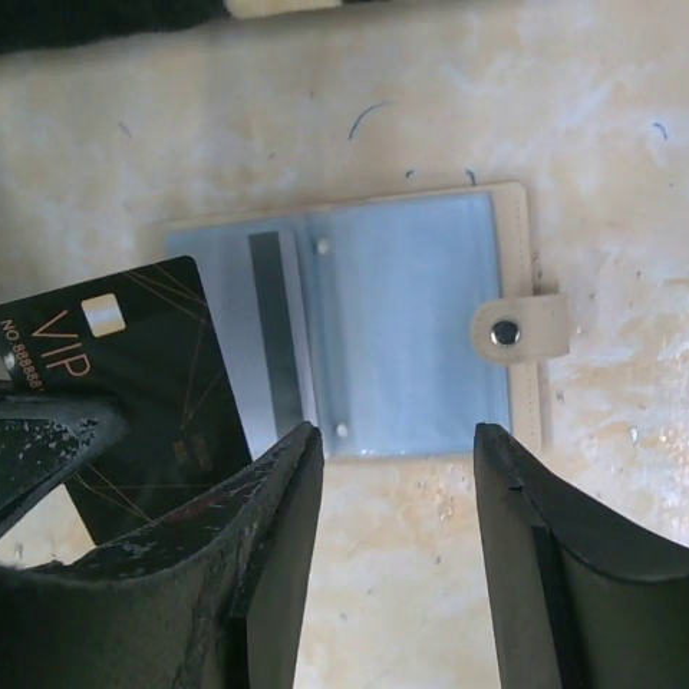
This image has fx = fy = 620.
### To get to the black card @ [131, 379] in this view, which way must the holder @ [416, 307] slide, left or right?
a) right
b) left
b)

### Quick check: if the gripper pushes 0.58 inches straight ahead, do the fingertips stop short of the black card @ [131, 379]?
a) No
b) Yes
b)

